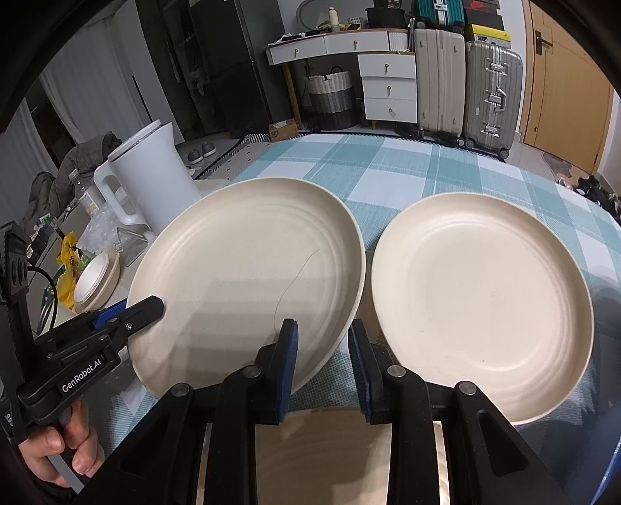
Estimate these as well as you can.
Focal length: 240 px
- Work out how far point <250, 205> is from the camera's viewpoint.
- roughly 20.3 cm
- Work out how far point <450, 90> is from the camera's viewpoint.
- roughly 117.1 cm
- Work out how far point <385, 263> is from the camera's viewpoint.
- roughly 19.3 cm
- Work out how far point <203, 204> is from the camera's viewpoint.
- roughly 19.6 cm
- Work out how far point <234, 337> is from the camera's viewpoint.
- roughly 13.9 cm
